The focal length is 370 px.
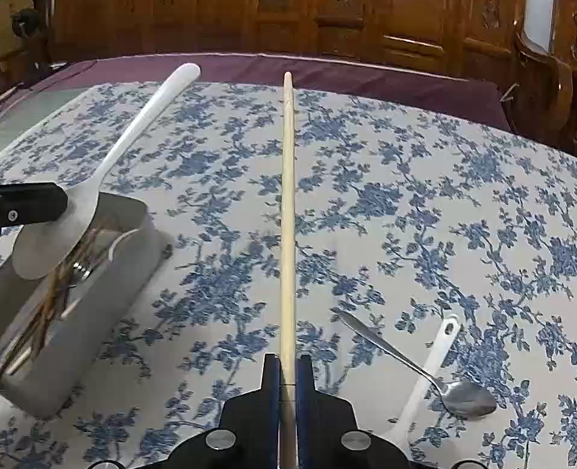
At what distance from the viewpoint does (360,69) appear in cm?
103.8

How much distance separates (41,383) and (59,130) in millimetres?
566

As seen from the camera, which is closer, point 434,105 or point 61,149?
point 61,149

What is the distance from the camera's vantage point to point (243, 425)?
0.266ft

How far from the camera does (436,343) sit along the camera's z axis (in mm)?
260

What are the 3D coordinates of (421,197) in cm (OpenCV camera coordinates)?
(14.9, -4.4, 40.0)

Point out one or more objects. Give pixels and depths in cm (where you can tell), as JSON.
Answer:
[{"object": "white spoon", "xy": [133, 135], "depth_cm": 19.2}, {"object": "metal spoon", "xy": [447, 392], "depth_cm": 22.9}, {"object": "long pale chopstick", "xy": [288, 231]}, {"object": "tray", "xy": [70, 339], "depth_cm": 23.4}]

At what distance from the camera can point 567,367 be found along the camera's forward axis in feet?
0.78

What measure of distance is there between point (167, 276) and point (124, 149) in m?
0.16

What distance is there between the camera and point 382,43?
3.515 feet

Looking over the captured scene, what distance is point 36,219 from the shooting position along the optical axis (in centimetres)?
15.3

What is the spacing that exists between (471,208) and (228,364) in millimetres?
311

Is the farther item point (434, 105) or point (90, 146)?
point (434, 105)

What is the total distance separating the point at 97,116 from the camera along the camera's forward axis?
62.4 centimetres

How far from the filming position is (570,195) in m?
0.42

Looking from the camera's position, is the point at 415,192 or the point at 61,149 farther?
the point at 61,149

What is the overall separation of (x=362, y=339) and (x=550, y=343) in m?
0.17

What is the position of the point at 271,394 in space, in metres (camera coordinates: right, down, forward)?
(-0.005, 0.043, 0.094)
